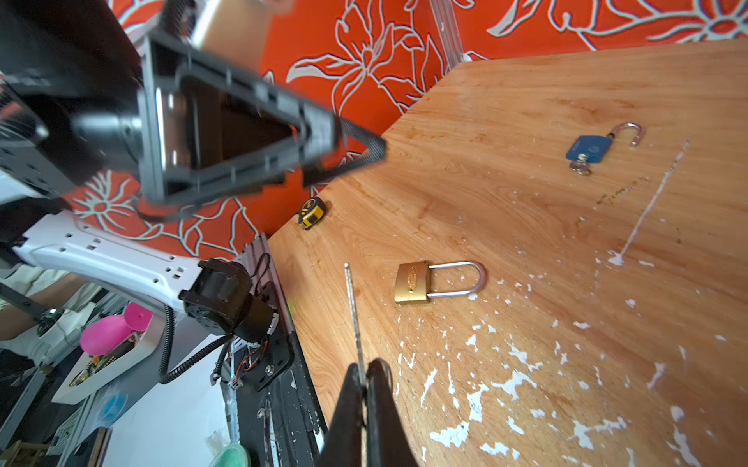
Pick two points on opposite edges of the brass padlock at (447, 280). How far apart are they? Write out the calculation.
Real size: about 11.4 cm
Opposite edges: (396, 282), (485, 280)
Size in pixels = sqrt((485 - 396)^2 + (282 - 280)^2) = 89 px
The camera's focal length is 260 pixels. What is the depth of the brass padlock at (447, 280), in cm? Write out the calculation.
Depth = focal length * real size / size in pixels = 260 * 11.4 / 89 = 33.3 cm
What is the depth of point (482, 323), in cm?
29.1
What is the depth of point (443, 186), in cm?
46.2
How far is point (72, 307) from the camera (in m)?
1.06
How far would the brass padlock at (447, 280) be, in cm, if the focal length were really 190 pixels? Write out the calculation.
Depth = focal length * real size / size in pixels = 190 * 11.4 / 89 = 24.3 cm
